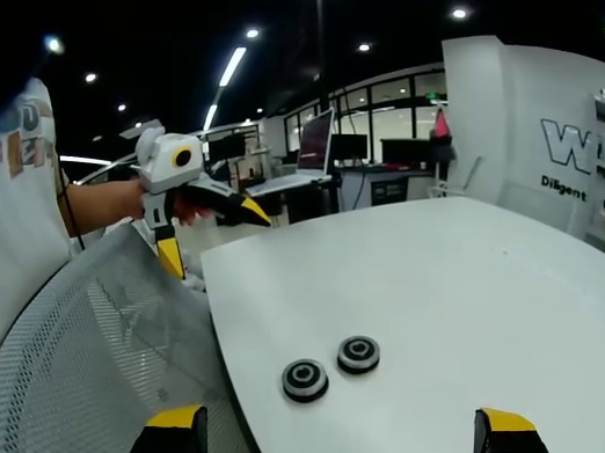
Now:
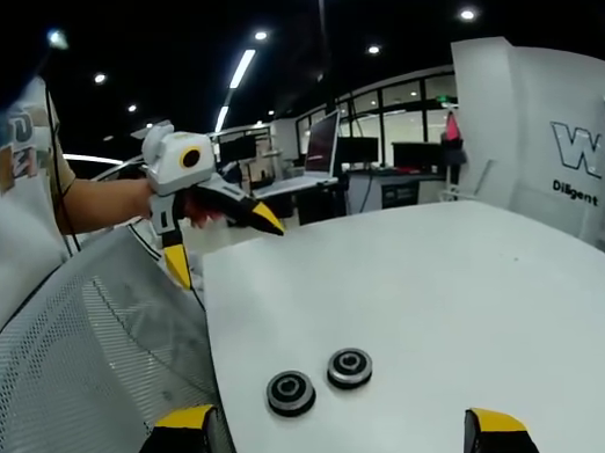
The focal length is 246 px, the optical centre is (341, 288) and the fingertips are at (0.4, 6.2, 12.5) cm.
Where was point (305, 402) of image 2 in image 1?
[319, 388]
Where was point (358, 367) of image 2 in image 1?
[367, 354]
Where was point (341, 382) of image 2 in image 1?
[351, 368]
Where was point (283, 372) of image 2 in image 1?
[297, 360]
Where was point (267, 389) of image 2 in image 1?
[282, 376]
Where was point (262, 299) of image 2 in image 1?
[263, 293]
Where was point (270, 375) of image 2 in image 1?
[285, 363]
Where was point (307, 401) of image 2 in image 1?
[321, 387]
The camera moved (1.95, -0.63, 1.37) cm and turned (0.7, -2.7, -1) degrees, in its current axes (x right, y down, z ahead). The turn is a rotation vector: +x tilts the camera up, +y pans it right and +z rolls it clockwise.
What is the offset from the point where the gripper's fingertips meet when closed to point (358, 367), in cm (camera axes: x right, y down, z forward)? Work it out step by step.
Same point in image 1: (367, 354)
Lens distortion: small
Corrected for the turn = (367, 354) rotated by (-0.7, 2.7, 1) degrees = (378, 358)
Disparity in x = 378 − 358 = 20 px
Pixels from centre = 378 − 341 = 37 px
Depth = (focal length × move right − pixels from centre × move ahead) / disparity = (246 × 1.95 − 37 × 1.37) / 20 = (479.7 − 50.69) / 20 = 429.01 / 20 = 21.5 cm
Right of the camera ≈ 1.5 cm
Down from the camera ≈ 7.2 cm
Offset = (right, down, depth) − fingertips = (1.5, 7.2, 21.5) − (0.4, 6.2, 12.5) = (1.1, 1.0, 9.0) cm
Would closing now pinch that exact spot? no
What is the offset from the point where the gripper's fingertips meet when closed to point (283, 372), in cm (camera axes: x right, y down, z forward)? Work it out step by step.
Same point in image 1: (297, 360)
Lens distortion: too large to triangulate
Depth by eye ≈ 21.5 cm
Right of the camera ≈ -5.4 cm
Down from the camera ≈ 7.8 cm
Offset = (right, down, depth) − fingertips = (-5.4, 7.8, 21.5) − (0.4, 6.2, 12.5) = (-5.8, 1.6, 9.0) cm
Would closing now pinch that exact spot? no
